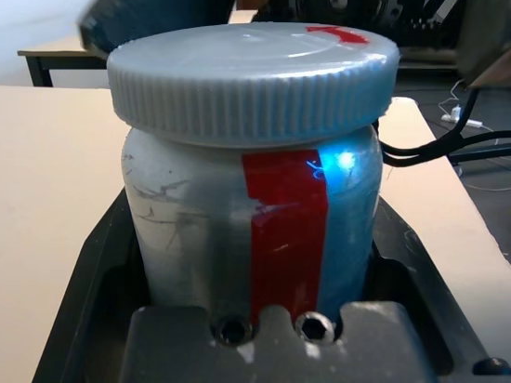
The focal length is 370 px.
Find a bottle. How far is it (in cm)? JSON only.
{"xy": [252, 150], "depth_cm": 6.2}
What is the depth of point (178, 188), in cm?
6.5
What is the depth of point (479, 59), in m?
0.11
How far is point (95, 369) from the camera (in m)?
0.07
